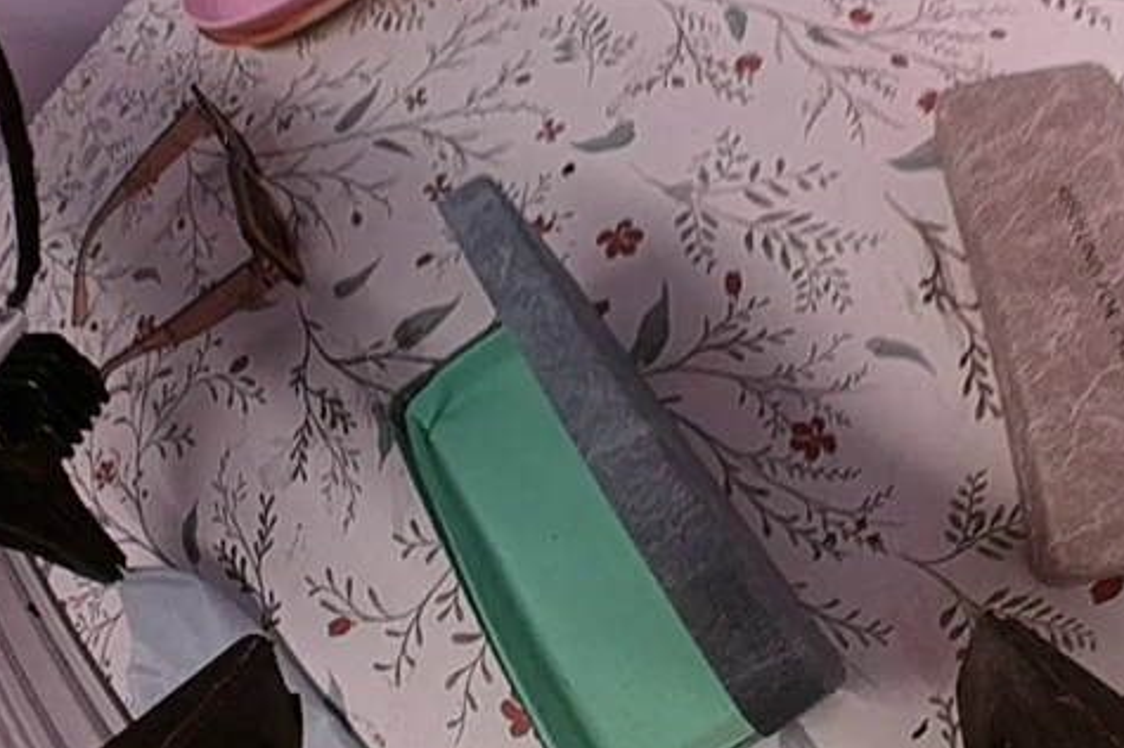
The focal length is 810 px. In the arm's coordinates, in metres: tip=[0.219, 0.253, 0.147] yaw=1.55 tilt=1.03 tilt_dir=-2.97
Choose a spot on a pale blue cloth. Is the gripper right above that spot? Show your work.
Pale blue cloth: pixel (181, 621)
Spot straight below the gripper: (719, 695)
Offset right in the image ≈ -0.234 m
Offset up in the image ≈ 0.023 m
Image right, in the arm's axes = (cos(yaw), sin(yaw)) = (cos(1.55), sin(1.55)) = (0.021, 1.000)
Image up, in the arm's axes = (-sin(yaw), cos(yaw)) = (-1.000, 0.021)
Move = offset right * image right + offset up * image up = -0.234 * (0.021, 1.000) + 0.023 * (-1.000, 0.021) = (-0.028, -0.234) m
Target = tip + move = (0.219, 0.253) + (-0.028, -0.234) = (0.191, 0.019) m
Length of the move = sqrt((-0.028)^2 + (-0.234)^2) = 0.236 m
Lined up (within 0.02 m)? 0.236 >= 0.02, so no
